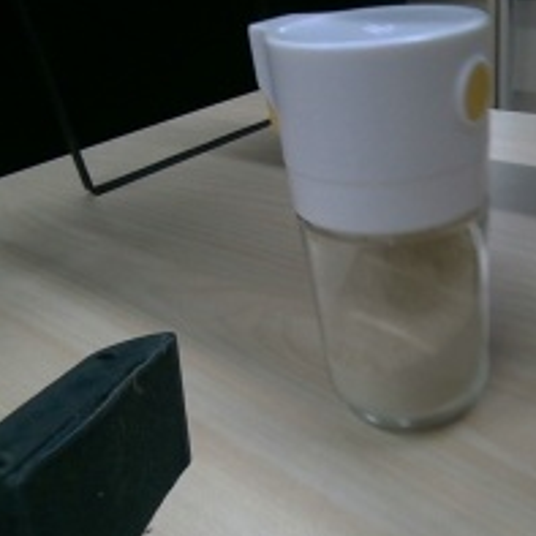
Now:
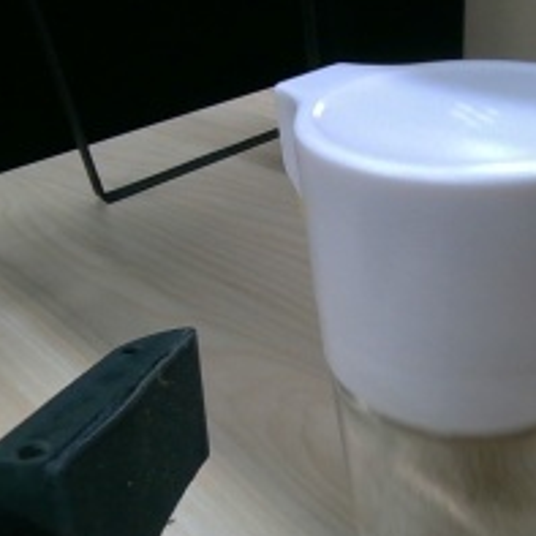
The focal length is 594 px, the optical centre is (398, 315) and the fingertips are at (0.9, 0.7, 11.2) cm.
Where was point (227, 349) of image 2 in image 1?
[217, 287]
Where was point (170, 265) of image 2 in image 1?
[160, 235]
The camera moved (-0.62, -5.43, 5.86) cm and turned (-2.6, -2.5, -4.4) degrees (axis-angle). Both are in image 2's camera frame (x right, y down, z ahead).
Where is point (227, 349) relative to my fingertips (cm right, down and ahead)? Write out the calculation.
In image 1: (217, 287)
Lens distortion: small
Corrected for the turn = (217, 287) rotated by (2.6, 2.5, 4.4) degrees = (248, 248)
Shift in y = 248 - 349 = -101 px
Pixels from centre = 248 - 315 = -67 px
Depth = (focal length × move down - pixels from centre × move ahead) / shift = (594 × (-5.43) - (-67) × 5.86) / (-101) = (-3225.42 - (-392.62)) / (-101) = -2832.8 / (-101) = 28.0 cm
Right of the camera = (x - centre x) × depth / focal length = (227 - 398) × 28.0 / 594 = -8.1 cm
Down from the camera = (y - centre y) × depth / focal length = (349 - 315) × 28.0 / 594 = 1.6 cm
Offset = (right, down, depth) - fingertips = (-8.1, 1.6, 28.0) - (0.9, 0.7, 11.2) = (-9.0, 0.9, 16.8) cm
Is that point where the fingertips would close? no
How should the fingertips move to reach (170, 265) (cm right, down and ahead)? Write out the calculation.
In image 1: (160, 235)
Lens distortion: small
Corrected for the turn = (160, 235) rotated by (2.6, 2.5, 4.4) degrees = (196, 192)
Shift in y = 192 - 265 = -73 px
Pixels from centre = 192 - 315 = -123 px
Depth = (focal length × move down - pixels from centre × move ahead) / shift = (594 × (-5.43) - (-123) × 5.86) / (-73) = (-3225.42 - (-720.78)) / (-73) = -2504.64 / (-73) = 34.3 cm
Right of the camera = (x - centre x) × depth / focal length = (170 - 398) × 34.3 / 594 = -13.2 cm
Down from the camera = (y - centre y) × depth / focal length = (265 - 315) × 34.3 / 594 = -2.9 cm
Offset = (right, down, depth) - fingertips = (-13.2, -2.9, 34.3) - (0.9, 0.7, 11.2) = (-14.1, -3.6, 23.1) cm
Is that point where the fingertips would close? no
